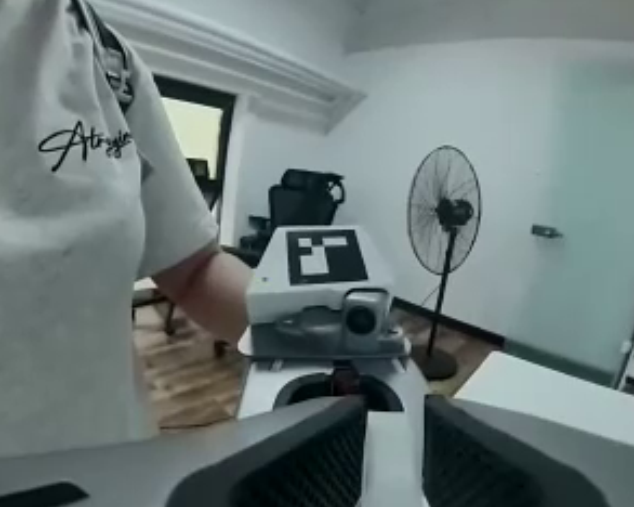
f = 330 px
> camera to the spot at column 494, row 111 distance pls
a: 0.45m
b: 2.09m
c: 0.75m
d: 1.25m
b
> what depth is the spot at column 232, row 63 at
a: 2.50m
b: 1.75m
a
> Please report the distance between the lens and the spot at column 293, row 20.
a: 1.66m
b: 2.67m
b
